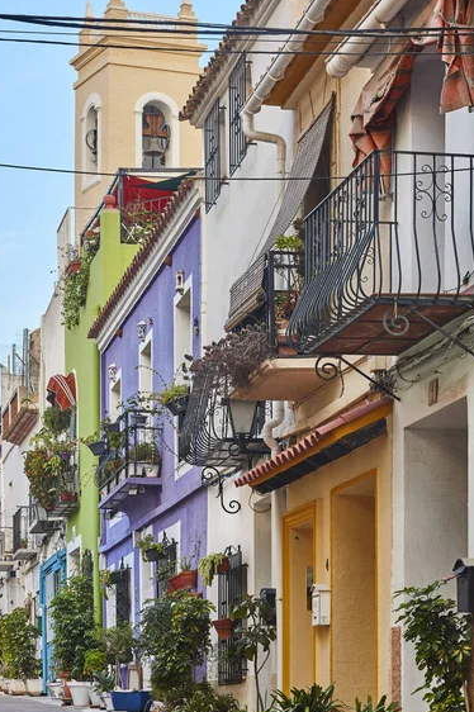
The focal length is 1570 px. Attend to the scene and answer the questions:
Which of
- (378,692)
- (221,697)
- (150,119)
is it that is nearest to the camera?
(378,692)

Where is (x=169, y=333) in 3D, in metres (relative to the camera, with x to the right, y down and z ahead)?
(-0.95, -0.31, 21.97)

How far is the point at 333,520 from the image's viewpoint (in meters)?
13.7

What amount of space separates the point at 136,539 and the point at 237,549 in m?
6.49

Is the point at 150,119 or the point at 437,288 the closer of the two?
the point at 437,288

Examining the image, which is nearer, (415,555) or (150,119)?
(415,555)

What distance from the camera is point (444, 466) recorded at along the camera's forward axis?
11720 mm

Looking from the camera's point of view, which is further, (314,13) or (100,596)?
(100,596)

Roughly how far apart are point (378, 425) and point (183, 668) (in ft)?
21.0

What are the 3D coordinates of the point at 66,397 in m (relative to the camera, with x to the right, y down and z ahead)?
(-3.47, 0.84, 31.88)

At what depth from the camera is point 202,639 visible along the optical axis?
17730mm

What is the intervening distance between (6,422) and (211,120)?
1057 inches

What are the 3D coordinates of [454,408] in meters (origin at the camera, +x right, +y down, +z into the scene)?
(1.52, 0.37, 10.93)

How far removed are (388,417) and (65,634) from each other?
51.5 ft

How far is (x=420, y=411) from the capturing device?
11438 mm

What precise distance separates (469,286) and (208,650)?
868cm

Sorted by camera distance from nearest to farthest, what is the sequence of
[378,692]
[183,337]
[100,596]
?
[378,692] → [183,337] → [100,596]

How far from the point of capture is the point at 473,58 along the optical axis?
10.1m

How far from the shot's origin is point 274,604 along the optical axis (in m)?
15.8

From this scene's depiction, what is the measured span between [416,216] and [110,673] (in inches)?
604

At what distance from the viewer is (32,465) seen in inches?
1223

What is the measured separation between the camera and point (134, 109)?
138ft

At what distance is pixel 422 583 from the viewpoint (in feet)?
37.9
